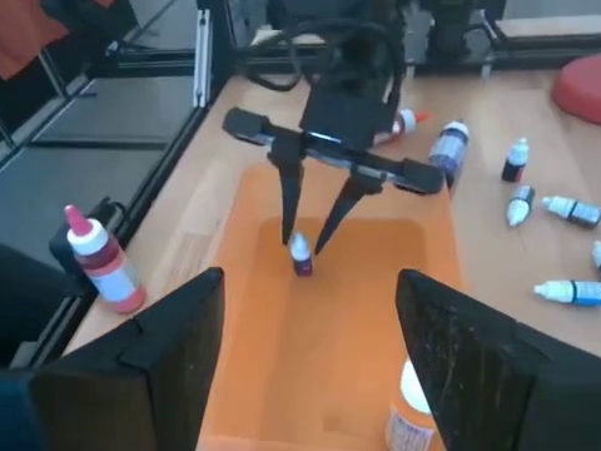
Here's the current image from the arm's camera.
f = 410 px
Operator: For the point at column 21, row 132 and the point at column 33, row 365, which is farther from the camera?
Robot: the point at column 21, row 132
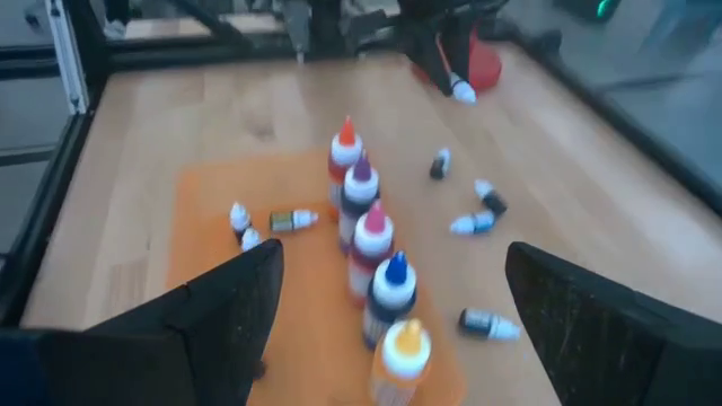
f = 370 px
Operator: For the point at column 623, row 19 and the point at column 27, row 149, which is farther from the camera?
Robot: the point at column 623, row 19
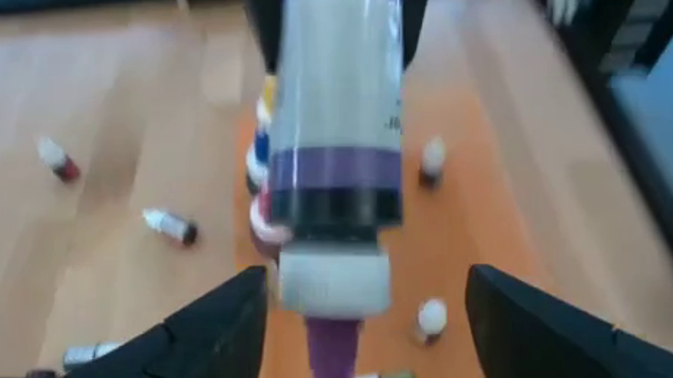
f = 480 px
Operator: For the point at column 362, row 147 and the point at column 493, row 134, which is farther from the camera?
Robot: the point at column 493, row 134
